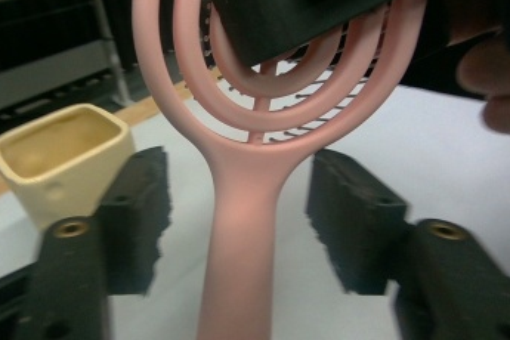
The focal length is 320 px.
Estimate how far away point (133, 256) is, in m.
0.077
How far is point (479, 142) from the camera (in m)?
0.345
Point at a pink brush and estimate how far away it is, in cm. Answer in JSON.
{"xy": [253, 164], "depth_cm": 9.5}
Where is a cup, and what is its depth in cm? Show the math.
Position in the image: (51, 173)
Edges: (13, 188), (130, 137)
Size in the image = √((130 - 13)² + (188 - 137)²) = 128 px
Real size ≈ 7.8 cm
Distance from the camera = focal length × real size / size in the image = 320 × 7.8 / 128 = 19.5 cm
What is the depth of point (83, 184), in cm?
20.6
